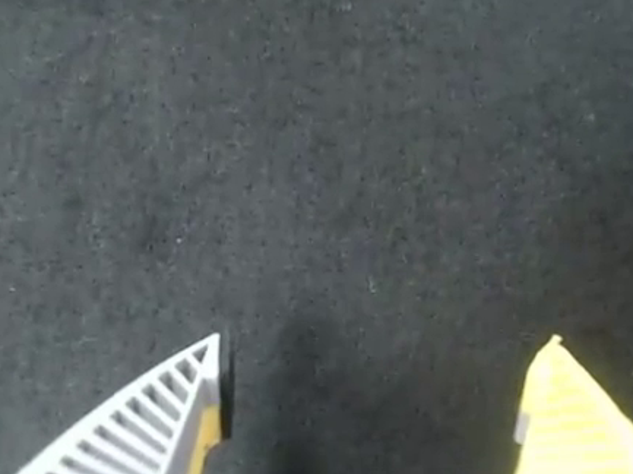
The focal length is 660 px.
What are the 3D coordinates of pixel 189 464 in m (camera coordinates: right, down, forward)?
(-0.020, 0.036, 0.104)

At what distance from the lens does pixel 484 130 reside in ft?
0.556

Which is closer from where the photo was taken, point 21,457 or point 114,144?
point 21,457

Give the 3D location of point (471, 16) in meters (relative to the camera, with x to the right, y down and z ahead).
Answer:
(0.040, -0.057, 0.178)

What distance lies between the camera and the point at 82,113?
164 millimetres

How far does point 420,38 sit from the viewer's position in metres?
0.175

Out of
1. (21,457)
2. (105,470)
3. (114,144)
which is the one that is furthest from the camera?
(114,144)

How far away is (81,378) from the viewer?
147 millimetres

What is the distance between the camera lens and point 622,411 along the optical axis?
153mm

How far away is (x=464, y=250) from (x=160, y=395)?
0.083 m

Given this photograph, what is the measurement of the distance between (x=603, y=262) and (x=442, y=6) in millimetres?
76

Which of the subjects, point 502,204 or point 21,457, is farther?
point 502,204

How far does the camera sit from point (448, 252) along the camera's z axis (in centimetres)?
16.1

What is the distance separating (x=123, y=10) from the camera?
17.2 cm

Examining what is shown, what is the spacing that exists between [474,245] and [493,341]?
0.90 inches

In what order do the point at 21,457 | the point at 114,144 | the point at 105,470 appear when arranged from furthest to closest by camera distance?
the point at 114,144 > the point at 21,457 > the point at 105,470

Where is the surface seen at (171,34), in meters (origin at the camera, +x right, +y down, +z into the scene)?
(-0.038, -0.053, 0.171)

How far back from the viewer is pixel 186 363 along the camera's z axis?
117 millimetres

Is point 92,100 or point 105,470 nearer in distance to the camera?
point 105,470

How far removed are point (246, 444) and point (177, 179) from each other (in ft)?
0.212

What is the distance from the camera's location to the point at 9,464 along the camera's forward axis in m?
0.141

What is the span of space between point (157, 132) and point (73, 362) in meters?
0.059

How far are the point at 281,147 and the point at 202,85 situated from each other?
26 mm
